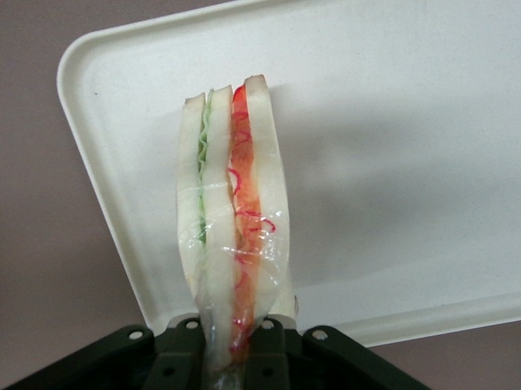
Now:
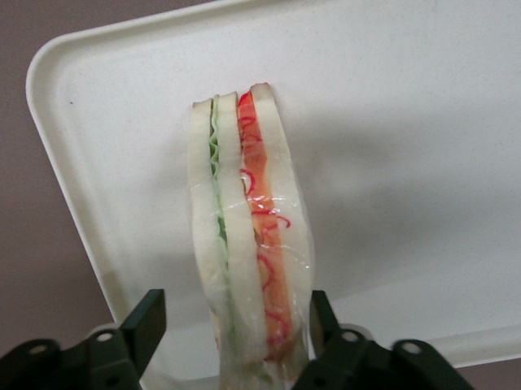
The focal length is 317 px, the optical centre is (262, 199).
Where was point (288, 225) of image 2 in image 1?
moved
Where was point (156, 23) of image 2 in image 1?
[174, 22]
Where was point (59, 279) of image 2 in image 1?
[82, 256]
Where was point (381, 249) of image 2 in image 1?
[375, 227]
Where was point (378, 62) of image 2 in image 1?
[373, 57]
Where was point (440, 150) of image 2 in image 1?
[428, 137]
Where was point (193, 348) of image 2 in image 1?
hidden
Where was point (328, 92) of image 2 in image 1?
[328, 84]
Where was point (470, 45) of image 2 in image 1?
[456, 41]
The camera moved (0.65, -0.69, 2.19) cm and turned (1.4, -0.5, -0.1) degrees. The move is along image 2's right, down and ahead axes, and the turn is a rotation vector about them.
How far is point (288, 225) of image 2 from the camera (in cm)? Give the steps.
Match in image 1: it moved, so can't triangulate
Depth ≈ 14.0 cm
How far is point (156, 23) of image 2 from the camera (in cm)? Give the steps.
Match in image 1: (174, 22)
Lens distortion: small
With the camera's turn undone = (174, 22) rotated by (-1.4, 0.5, 0.1) degrees = (178, 32)
Shift in x = 178 − 156 = 22 px
Pixels from centre = 178 − 262 = -84 px
Depth = (focal length × move right − pixels from centre × move ahead) ÷ shift = (317 × 0.65 − (-84) × 2.19) ÷ 22 = (206.05 − (-183.96)) ÷ 22 = 390.01 ÷ 22 = 17.7 cm
